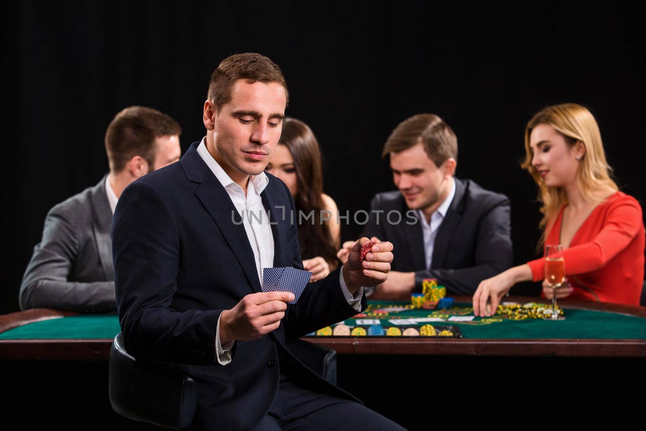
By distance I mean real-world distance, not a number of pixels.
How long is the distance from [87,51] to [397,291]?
11.1ft

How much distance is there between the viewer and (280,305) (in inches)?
63.9

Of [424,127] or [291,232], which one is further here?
[424,127]

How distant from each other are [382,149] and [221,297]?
3.65 meters

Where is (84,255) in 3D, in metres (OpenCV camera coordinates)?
(-1.27, 0.21, 3.52)

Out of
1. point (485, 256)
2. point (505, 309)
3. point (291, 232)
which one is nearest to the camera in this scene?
point (291, 232)

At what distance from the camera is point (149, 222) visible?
1.85 m

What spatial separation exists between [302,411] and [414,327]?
28.9 inches

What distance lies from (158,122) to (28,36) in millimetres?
2207

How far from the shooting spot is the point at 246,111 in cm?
196

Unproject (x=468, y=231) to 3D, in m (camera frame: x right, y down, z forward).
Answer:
(0.85, 0.09, 3.88)

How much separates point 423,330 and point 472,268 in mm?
1159

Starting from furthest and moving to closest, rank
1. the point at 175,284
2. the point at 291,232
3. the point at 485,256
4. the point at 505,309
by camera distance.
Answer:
the point at 485,256, the point at 505,309, the point at 291,232, the point at 175,284

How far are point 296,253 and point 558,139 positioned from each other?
211 centimetres

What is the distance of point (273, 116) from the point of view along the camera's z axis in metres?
2.00

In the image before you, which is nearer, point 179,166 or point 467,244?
point 179,166

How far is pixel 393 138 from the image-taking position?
3947mm

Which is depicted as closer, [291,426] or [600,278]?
[291,426]

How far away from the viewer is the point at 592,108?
517 centimetres

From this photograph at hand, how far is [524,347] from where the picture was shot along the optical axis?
94.0 inches

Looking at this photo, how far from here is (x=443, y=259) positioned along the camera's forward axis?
390 cm

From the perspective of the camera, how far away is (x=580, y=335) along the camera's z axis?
8.38 ft

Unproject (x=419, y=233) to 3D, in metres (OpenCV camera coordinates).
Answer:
(0.58, 0.11, 3.99)
